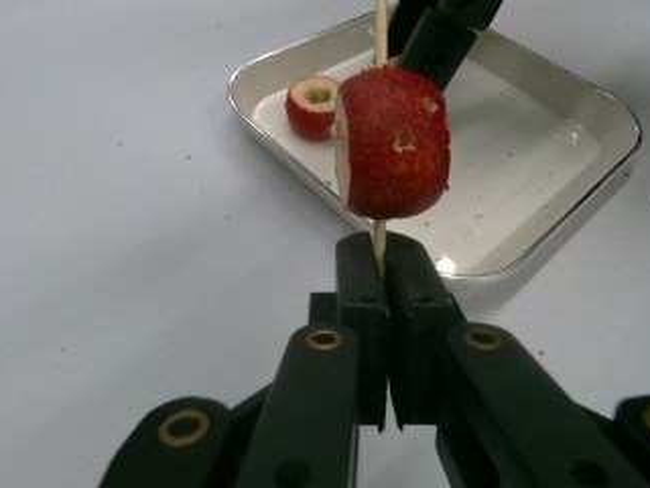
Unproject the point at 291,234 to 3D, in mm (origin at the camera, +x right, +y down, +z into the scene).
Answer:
(-13, -4, 173)

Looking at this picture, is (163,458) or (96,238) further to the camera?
(96,238)

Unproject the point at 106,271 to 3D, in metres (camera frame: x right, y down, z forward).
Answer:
(-0.079, 0.010, 0.159)

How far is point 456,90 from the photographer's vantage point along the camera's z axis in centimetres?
23.1

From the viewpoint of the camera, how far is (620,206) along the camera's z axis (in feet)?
0.634

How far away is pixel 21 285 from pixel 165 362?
6.2 centimetres

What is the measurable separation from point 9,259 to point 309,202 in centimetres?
11.4

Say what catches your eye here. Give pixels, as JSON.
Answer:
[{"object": "skewer", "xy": [380, 245]}]

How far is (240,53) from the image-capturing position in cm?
24.3

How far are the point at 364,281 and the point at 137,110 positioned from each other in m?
0.176

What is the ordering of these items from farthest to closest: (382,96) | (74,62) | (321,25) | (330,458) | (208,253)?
(321,25)
(74,62)
(208,253)
(382,96)
(330,458)

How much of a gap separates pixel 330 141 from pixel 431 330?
0.471ft

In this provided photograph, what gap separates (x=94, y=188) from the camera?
18.1 cm

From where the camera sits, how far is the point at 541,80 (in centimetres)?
22.8

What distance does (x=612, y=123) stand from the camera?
20.9 cm

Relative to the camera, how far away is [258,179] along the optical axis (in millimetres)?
189

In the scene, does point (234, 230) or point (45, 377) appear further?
point (234, 230)

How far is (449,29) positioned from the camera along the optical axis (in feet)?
0.558
